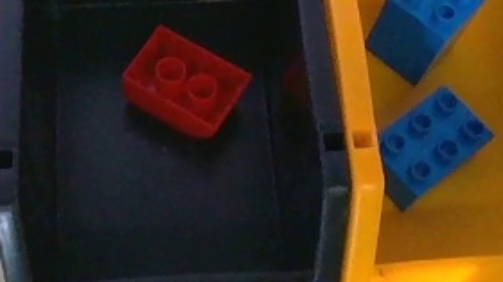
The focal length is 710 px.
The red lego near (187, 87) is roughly 47 mm across.
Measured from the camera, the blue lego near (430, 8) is 304 mm away.
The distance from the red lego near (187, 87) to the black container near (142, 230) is 65 mm.
